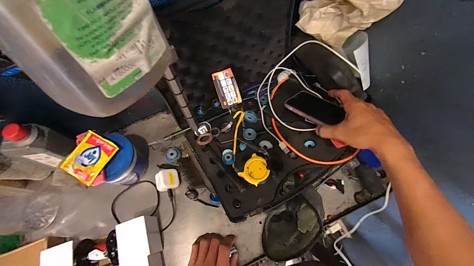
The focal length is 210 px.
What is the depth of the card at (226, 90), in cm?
50.7
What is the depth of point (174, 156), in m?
0.52
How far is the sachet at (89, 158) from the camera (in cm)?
43.7
